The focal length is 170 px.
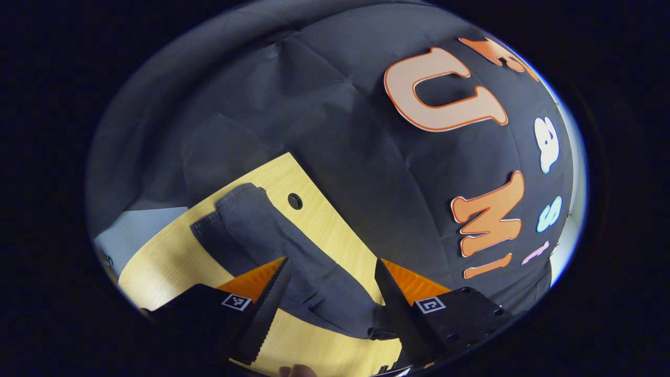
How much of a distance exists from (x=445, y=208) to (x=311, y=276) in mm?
481

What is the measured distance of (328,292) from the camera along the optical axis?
377 millimetres

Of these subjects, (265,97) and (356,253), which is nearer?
(265,97)

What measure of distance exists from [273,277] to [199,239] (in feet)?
0.731

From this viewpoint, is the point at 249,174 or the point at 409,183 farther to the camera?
the point at 409,183

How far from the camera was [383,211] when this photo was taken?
0.589 m

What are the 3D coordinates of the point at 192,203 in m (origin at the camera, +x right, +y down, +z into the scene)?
(-0.770, 0.070, 0.665)

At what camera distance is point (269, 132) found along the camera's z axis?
1.849 feet

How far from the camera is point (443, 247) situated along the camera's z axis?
1.837ft

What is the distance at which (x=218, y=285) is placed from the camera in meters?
0.195

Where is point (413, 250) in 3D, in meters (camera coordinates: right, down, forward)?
(0.339, 0.282, 0.622)

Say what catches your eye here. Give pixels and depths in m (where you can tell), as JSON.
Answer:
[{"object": "jeans", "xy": [277, 246], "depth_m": 0.347}, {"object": "counter", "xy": [172, 256]}]

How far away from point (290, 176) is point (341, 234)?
1.007ft

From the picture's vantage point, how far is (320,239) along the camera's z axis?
0.504 meters

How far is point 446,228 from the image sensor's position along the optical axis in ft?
1.672

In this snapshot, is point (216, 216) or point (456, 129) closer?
point (216, 216)

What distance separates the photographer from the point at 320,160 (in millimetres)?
595

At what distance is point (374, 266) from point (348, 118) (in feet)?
2.243
